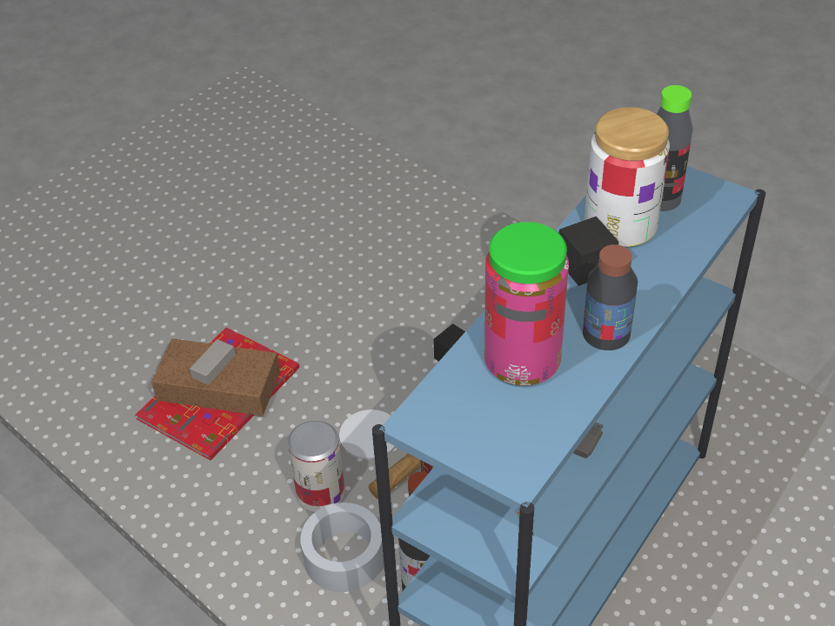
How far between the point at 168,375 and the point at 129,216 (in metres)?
0.433

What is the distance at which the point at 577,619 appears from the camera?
4.920 feet

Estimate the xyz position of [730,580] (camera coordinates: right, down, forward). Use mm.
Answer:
(397, 340, 1546)

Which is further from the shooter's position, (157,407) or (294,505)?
(157,407)

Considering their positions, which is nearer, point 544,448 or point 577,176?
point 544,448

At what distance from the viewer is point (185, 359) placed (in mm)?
1766

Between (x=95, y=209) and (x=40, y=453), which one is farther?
(x=95, y=209)

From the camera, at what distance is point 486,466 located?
1.095 metres

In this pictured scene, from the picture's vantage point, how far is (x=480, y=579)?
3.921 ft

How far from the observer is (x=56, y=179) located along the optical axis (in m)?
2.146

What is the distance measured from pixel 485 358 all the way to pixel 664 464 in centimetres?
58.6

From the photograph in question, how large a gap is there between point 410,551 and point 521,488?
39.6cm

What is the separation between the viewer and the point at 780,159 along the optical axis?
3329 mm

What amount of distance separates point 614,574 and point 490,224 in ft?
2.278

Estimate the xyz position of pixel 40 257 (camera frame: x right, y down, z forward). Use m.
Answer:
(-0.621, -0.091, 2.006)

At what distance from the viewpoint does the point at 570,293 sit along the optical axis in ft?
4.084

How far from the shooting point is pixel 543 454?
1103 millimetres
